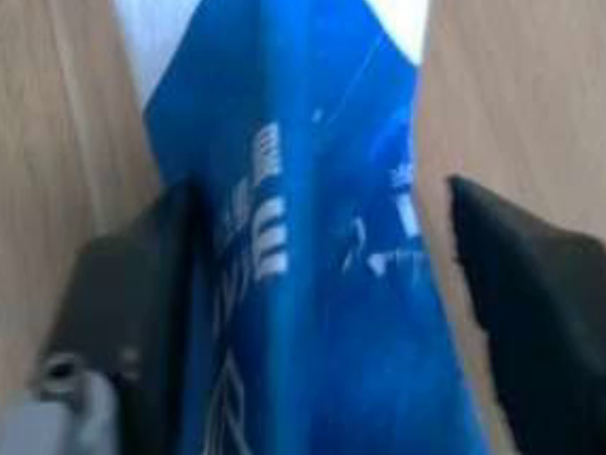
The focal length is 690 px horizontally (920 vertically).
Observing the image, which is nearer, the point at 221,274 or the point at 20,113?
the point at 221,274

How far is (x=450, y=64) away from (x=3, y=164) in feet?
0.351

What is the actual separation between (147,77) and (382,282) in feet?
0.174

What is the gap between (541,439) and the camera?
10.6 cm

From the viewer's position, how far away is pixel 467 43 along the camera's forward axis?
0.173 metres

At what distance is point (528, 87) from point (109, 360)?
12.4cm

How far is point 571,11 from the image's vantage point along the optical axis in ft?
0.589

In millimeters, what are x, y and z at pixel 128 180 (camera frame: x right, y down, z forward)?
(-40, -8, 153)

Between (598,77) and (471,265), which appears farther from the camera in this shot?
(598,77)

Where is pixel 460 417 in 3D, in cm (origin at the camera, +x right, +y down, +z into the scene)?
(2.9, 2.7, 13.1)

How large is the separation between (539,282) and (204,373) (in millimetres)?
54

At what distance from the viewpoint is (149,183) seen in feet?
0.503

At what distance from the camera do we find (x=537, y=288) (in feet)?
0.347

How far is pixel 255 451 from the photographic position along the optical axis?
99mm

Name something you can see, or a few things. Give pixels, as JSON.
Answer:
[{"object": "blue-white wrapper", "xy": [293, 348]}]

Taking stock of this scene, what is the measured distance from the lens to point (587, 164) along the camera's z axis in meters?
0.170

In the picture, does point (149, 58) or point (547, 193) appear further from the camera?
point (547, 193)

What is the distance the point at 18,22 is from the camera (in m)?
0.158
